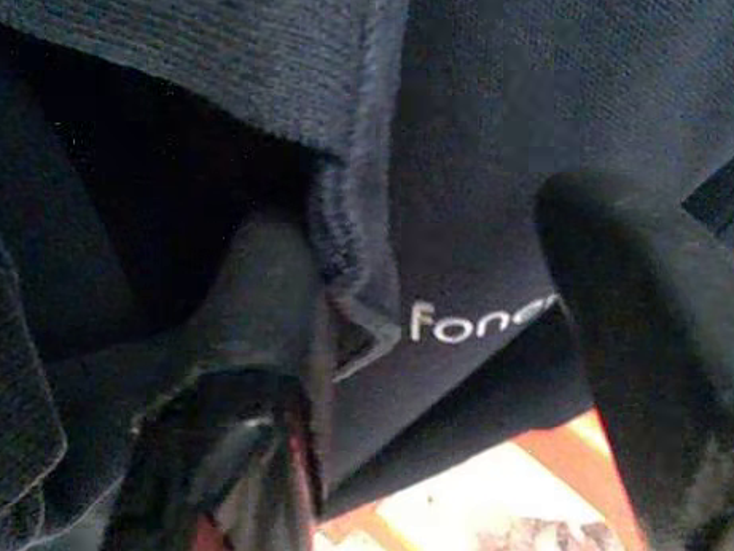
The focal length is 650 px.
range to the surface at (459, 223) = 12 centimeters
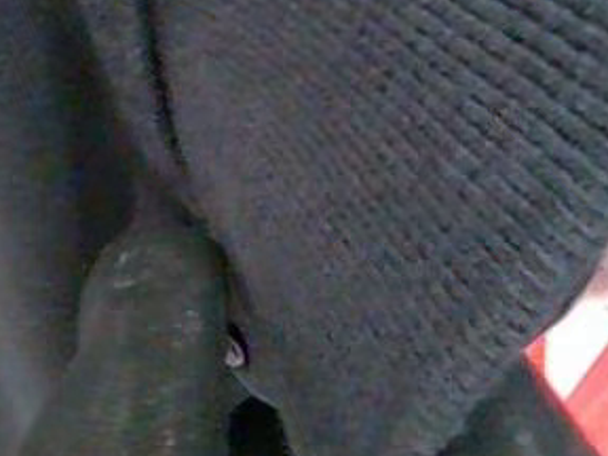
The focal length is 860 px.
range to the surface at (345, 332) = 6 centimeters
